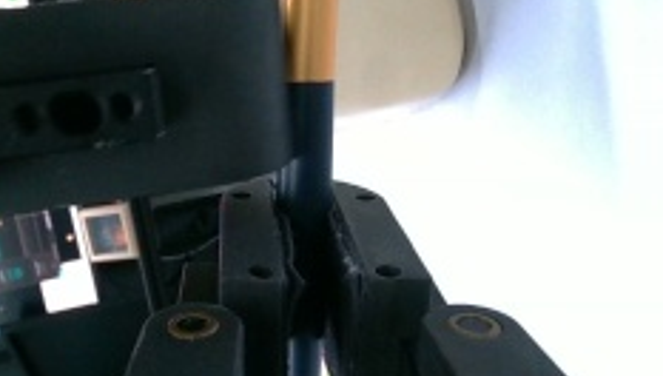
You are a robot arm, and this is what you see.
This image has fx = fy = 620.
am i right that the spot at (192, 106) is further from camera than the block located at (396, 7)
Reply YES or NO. NO
